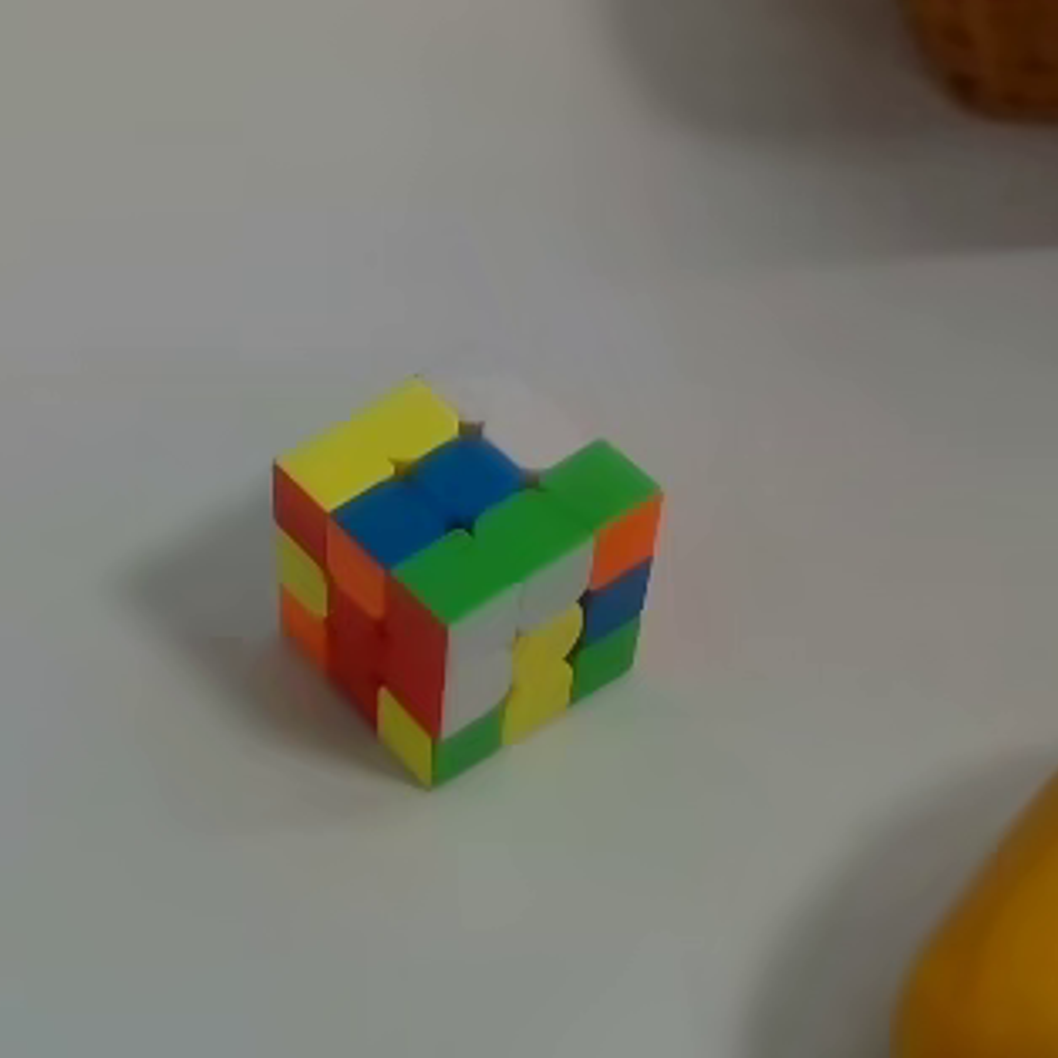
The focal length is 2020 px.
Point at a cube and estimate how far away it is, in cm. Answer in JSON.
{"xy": [463, 547], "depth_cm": 31.4}
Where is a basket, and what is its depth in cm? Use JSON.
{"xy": [1032, 55], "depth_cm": 43.5}
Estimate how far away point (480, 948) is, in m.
0.330
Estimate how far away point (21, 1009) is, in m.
0.328
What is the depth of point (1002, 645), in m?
0.366
